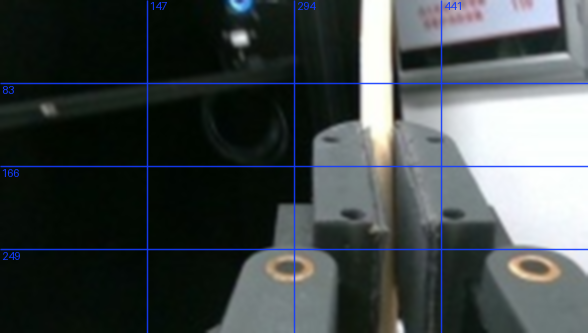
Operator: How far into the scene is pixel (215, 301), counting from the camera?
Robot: Approximately 5.2 feet.
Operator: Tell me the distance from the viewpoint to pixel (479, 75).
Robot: Approximately 5.1 feet.
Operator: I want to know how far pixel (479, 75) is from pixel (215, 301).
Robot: Approximately 3.0 feet.
